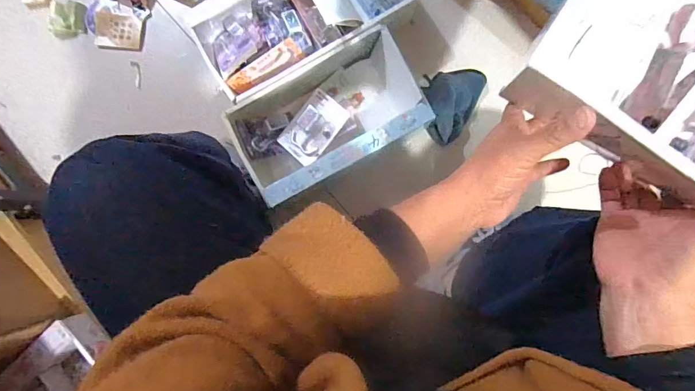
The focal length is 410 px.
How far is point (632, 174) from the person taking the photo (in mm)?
350

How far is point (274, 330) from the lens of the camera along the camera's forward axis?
29.2 centimetres

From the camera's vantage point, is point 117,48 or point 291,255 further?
point 117,48

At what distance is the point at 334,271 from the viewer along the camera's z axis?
1.015 feet

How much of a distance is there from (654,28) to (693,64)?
0.138ft

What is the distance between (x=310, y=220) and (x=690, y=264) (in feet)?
0.886

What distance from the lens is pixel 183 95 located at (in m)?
0.827

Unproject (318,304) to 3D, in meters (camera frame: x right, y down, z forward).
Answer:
(-0.022, 0.080, 0.303)

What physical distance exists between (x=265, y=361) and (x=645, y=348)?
270mm

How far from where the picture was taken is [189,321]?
0.282 m

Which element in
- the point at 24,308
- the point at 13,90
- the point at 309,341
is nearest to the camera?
the point at 309,341

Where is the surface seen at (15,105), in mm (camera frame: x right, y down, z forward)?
(-691, -189, 848)

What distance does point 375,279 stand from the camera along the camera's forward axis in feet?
1.028

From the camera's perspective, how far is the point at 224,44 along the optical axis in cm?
79.5

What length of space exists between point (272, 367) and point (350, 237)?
108 millimetres

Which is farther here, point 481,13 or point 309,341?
point 481,13

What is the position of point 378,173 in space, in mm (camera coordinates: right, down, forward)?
(61, -43, 798)

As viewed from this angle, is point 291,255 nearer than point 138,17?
Yes

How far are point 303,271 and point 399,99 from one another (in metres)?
0.521

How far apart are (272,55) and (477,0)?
17.02 inches

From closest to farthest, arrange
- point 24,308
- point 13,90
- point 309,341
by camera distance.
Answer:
point 309,341
point 24,308
point 13,90

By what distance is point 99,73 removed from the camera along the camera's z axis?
845 millimetres

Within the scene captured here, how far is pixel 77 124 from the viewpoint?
2.764 feet
